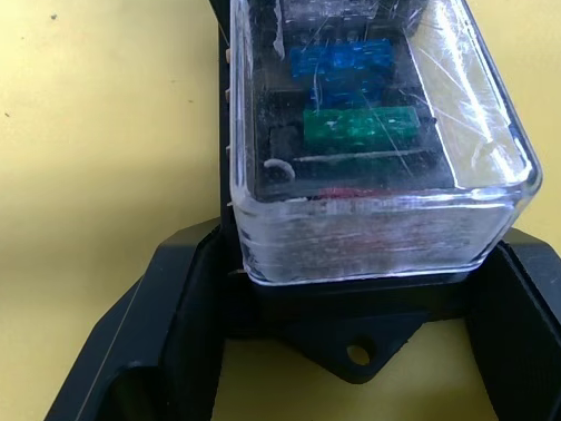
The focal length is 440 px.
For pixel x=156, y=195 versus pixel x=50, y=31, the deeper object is pixel x=50, y=31.
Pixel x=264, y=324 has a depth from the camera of 8 centimeters.
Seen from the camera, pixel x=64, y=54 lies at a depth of 14 centimeters.
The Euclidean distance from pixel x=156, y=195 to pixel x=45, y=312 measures 3 centimeters.
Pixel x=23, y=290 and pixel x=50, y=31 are 9 centimeters apart.
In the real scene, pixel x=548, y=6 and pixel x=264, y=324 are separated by 15 centimeters, point to point.
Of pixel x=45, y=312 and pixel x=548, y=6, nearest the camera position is pixel x=45, y=312.
